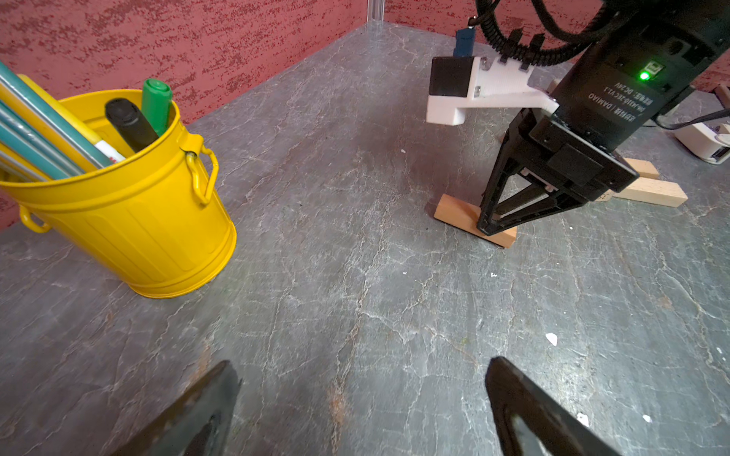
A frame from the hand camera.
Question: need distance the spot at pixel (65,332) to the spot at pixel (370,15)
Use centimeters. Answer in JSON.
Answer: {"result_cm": 81}

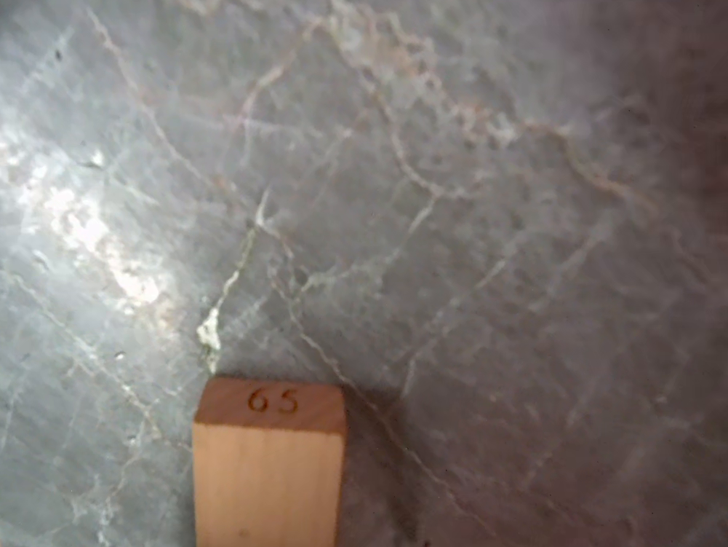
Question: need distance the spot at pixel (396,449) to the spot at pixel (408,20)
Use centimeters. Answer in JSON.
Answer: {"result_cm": 7}

